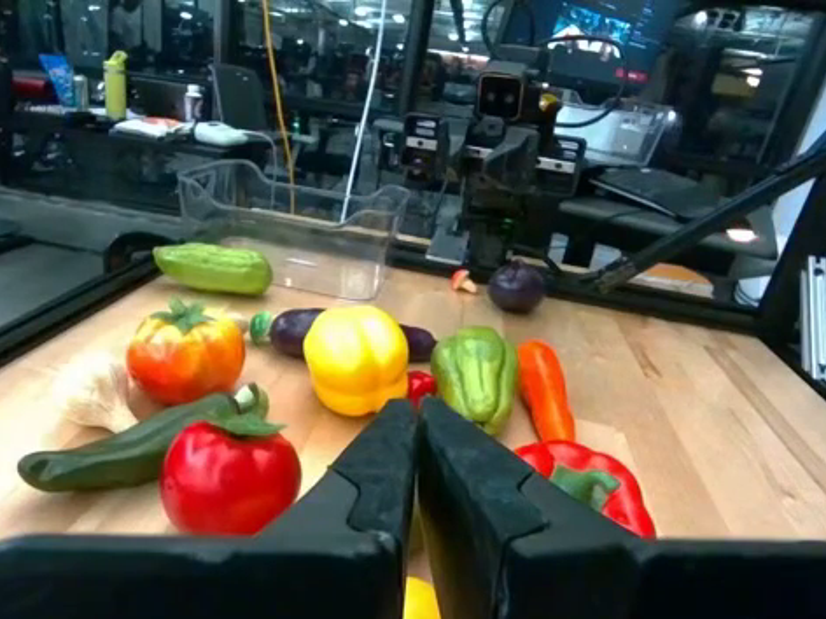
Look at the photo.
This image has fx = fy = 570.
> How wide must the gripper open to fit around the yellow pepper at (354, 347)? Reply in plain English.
Measured across, the yellow pepper at (354, 347) comes to 7.3 cm.
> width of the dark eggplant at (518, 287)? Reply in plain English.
To fit around the dark eggplant at (518, 287), the fingers should spread 6.3 cm.
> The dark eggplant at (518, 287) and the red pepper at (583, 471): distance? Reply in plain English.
The vector from the dark eggplant at (518, 287) to the red pepper at (583, 471) has a length of 40.0 cm.
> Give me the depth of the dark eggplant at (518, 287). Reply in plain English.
The dark eggplant at (518, 287) is at a depth of 65.5 cm.
